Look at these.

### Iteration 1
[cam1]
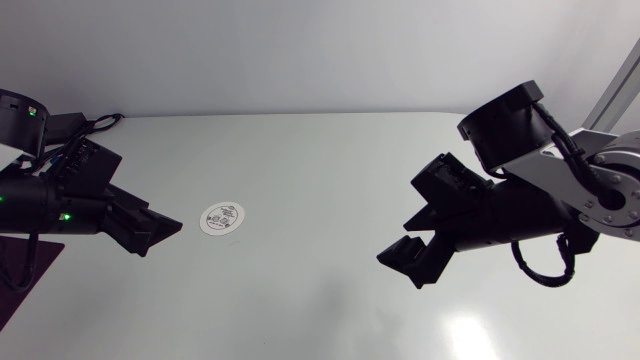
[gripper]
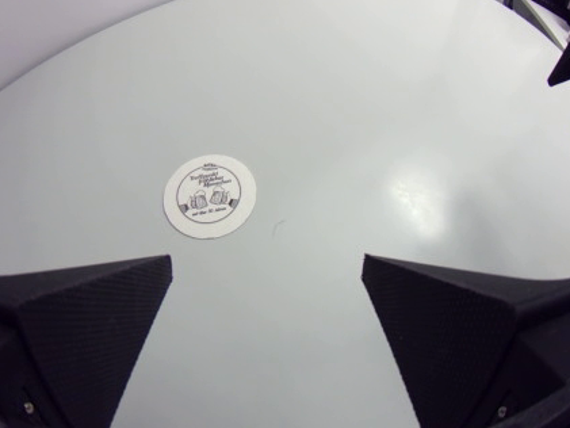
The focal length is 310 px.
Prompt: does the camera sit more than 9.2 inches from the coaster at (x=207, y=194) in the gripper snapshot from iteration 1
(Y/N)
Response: Y

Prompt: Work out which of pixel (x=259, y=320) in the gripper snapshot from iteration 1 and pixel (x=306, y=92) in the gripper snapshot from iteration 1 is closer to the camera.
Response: pixel (x=259, y=320) in the gripper snapshot from iteration 1


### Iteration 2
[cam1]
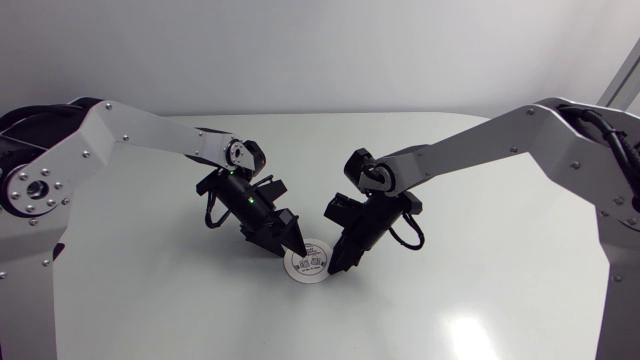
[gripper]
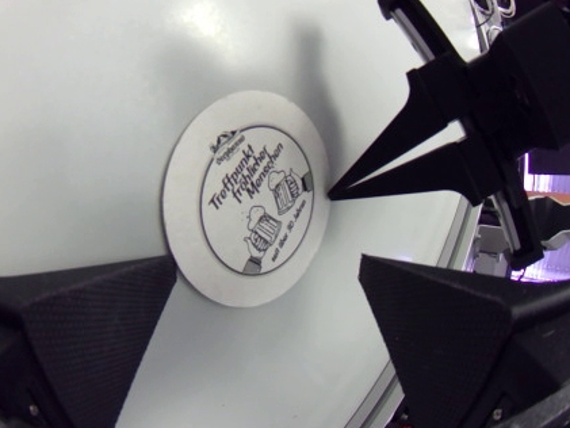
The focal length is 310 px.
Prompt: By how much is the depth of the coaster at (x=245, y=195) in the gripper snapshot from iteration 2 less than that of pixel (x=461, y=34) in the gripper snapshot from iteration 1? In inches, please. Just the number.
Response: 14.2

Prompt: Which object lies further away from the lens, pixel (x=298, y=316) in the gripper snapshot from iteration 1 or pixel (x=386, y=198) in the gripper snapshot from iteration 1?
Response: pixel (x=386, y=198) in the gripper snapshot from iteration 1

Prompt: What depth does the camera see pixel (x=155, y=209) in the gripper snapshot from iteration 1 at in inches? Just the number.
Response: 12.3

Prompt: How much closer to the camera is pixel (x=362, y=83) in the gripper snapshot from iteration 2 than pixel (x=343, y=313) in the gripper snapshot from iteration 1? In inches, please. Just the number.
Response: 3.2

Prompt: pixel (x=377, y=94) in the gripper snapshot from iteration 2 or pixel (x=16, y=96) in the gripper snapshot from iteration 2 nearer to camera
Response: pixel (x=16, y=96) in the gripper snapshot from iteration 2

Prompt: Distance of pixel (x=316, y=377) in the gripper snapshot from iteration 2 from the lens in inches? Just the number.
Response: 8.1

